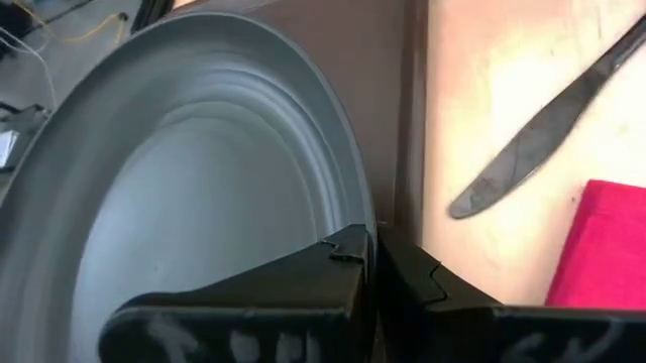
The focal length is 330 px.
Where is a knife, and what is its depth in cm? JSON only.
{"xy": [541, 135], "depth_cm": 19.1}
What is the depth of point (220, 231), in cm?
16.3
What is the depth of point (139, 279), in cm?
17.8
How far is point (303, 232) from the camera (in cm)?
14.3
